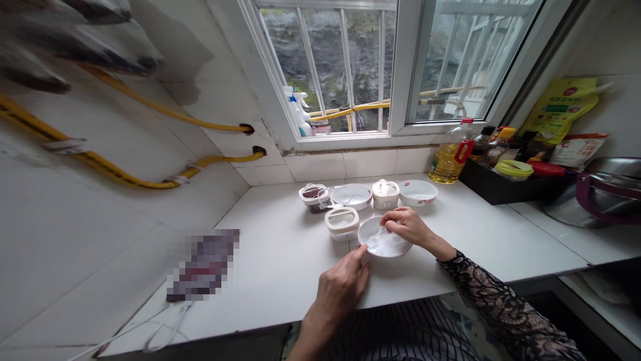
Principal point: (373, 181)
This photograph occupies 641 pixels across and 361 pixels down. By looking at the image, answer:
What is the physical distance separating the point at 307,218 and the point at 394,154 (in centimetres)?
40.6

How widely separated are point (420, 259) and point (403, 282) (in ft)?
0.22

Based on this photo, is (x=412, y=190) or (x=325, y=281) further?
(x=412, y=190)

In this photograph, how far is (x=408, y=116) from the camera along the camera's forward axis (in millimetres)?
547

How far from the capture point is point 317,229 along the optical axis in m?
0.42

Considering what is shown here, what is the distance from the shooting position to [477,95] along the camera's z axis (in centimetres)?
110.4

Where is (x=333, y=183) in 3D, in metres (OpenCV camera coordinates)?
(-0.163, 0.009, 0.642)

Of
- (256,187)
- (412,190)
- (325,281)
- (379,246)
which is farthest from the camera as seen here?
(256,187)

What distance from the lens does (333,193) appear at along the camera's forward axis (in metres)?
0.48

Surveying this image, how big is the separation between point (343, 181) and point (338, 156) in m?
0.14

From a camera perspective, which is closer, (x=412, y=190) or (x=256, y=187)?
(x=412, y=190)

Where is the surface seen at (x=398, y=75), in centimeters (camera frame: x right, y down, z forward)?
(6.9, -38.3, 42.9)

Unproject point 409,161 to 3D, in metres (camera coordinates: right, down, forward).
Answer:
(0.146, -0.107, 0.624)

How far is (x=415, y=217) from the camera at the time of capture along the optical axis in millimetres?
305

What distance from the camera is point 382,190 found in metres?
0.43

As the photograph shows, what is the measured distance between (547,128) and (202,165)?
103.5 centimetres

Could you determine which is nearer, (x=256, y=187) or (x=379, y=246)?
(x=379, y=246)

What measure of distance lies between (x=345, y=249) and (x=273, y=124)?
50.9cm

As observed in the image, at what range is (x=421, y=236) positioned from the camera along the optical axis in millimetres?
284

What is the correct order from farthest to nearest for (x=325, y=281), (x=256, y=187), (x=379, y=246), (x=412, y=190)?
(x=256, y=187) → (x=412, y=190) → (x=379, y=246) → (x=325, y=281)

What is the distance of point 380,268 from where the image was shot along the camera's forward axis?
1.080 ft

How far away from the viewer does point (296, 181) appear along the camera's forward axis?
24.30 inches

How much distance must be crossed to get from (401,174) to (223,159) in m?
0.60
